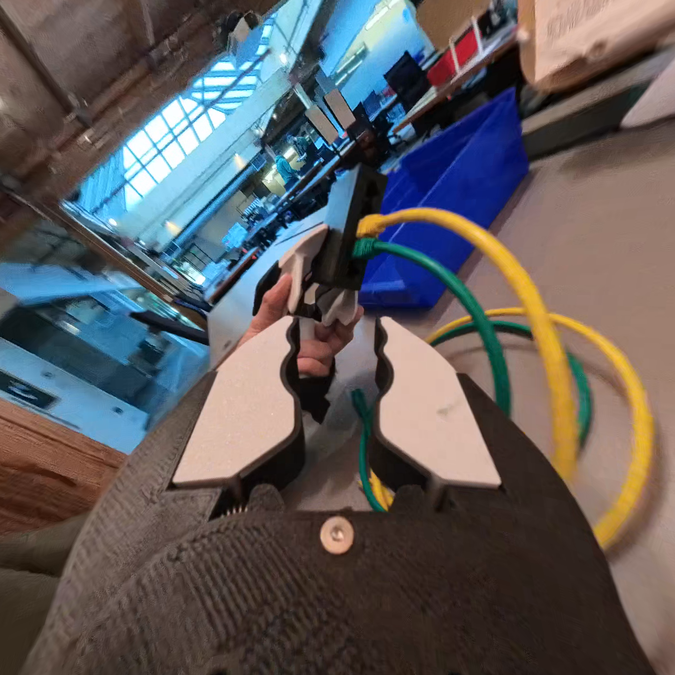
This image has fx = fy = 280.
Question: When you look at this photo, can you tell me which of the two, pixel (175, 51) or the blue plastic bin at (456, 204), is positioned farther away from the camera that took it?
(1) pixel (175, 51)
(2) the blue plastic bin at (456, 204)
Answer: 1

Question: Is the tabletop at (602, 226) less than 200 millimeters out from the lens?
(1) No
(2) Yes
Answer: 1

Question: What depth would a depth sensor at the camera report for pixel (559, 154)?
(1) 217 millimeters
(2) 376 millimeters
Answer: 2

